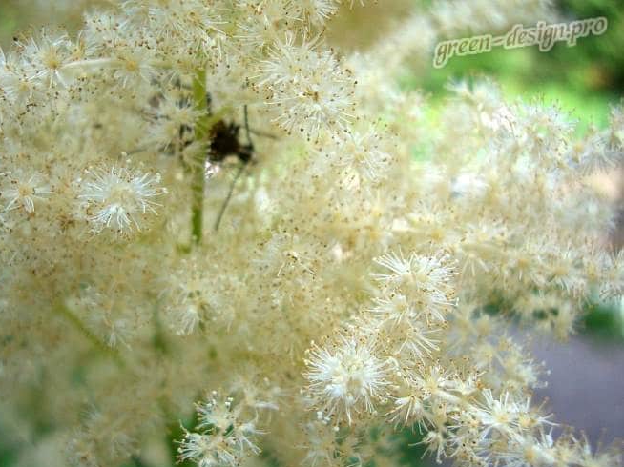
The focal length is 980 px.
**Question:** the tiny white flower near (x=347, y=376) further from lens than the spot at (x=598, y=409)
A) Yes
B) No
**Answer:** B) No

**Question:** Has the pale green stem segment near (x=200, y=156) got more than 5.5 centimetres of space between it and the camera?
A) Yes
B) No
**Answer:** A) Yes

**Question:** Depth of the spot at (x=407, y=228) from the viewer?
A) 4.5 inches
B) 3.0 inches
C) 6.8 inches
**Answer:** A) 4.5 inches

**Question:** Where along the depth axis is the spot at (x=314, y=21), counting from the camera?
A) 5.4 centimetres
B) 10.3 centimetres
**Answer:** B) 10.3 centimetres

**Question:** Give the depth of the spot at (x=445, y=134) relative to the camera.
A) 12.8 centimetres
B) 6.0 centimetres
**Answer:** A) 12.8 centimetres

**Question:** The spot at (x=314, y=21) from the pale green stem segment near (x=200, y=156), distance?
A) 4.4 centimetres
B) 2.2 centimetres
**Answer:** B) 2.2 centimetres

